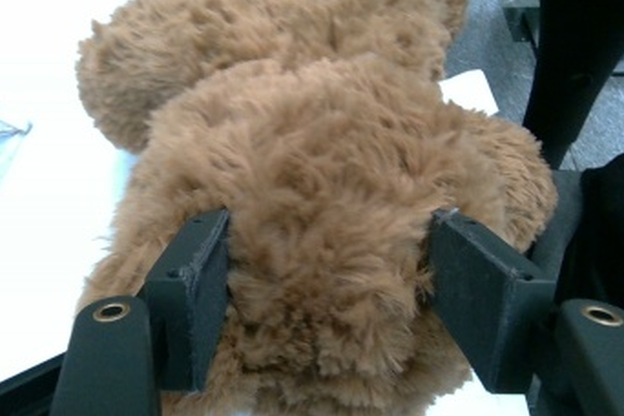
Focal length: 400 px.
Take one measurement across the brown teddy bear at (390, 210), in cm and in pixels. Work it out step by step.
True span ≈ 13.7 cm
Endpoints: (117, 210), (551, 210)
Apparent span = 551 - 117 = 434 px
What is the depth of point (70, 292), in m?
0.21
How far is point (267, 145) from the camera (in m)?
0.10
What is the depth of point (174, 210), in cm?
10.0
